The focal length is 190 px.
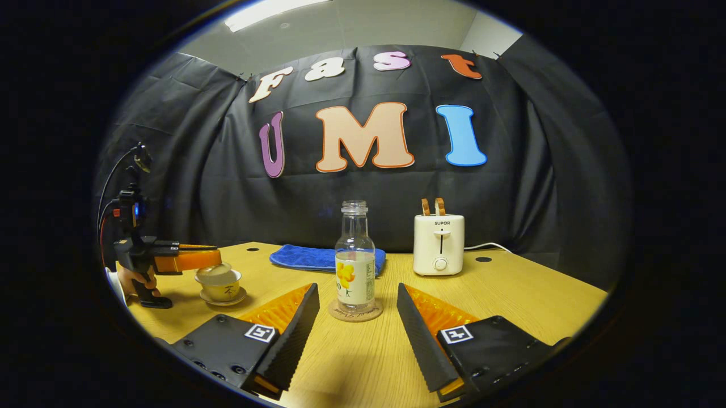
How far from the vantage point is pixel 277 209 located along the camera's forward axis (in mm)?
733

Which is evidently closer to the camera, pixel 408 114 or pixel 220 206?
pixel 408 114

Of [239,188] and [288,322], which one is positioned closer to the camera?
[288,322]

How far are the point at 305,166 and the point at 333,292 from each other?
565mm

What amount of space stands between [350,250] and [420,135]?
56.7 cm

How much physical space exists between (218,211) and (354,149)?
0.850m

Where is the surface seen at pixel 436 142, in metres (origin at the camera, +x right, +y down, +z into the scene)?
(0.266, -0.279, 0.589)

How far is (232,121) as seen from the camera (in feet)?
2.595

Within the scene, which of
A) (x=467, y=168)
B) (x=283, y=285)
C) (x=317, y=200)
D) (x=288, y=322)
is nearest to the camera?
(x=288, y=322)

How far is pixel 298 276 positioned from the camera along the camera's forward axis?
40.1cm

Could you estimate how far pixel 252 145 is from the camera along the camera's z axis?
750 mm

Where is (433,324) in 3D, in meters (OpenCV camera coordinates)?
(0.040, 0.076, 0.081)

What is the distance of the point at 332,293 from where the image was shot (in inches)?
12.67

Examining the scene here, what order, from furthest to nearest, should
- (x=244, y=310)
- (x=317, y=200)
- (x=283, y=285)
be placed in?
(x=317, y=200)
(x=283, y=285)
(x=244, y=310)

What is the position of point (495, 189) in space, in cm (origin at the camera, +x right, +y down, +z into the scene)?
(48.2, -8.3, 53.9)

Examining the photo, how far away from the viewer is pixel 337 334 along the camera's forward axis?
187 mm

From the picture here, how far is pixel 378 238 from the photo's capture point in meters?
0.665

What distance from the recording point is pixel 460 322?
79 mm

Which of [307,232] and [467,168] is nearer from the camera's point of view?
[467,168]

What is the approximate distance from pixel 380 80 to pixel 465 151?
52.3 centimetres

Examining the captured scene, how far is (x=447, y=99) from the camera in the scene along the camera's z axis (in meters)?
0.570

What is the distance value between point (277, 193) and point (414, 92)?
77.2 centimetres

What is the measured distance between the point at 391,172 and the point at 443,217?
0.311m
